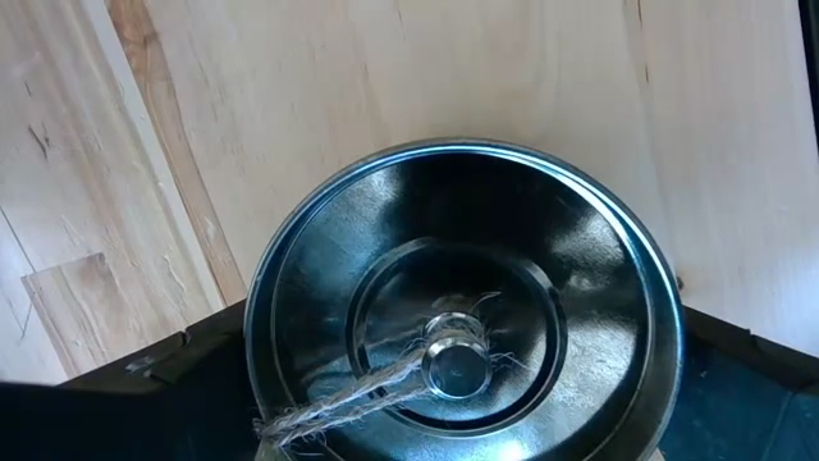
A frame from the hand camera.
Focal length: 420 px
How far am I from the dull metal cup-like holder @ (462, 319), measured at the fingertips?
3.1 centimetres
